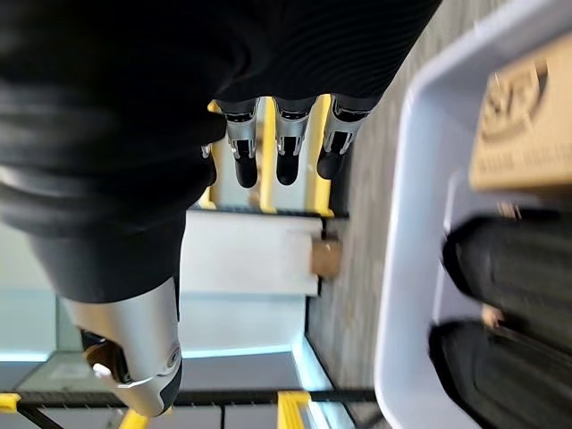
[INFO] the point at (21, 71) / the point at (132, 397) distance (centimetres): 8.8
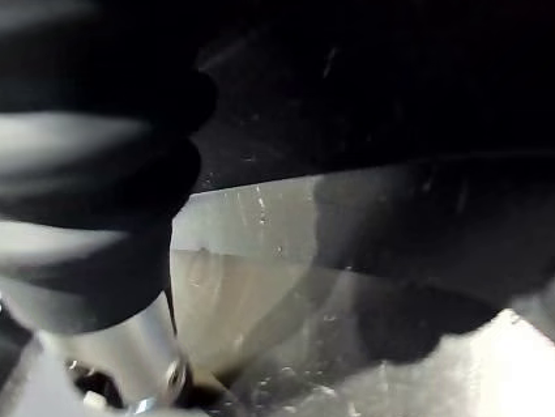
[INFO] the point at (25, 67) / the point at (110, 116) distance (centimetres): 1.0
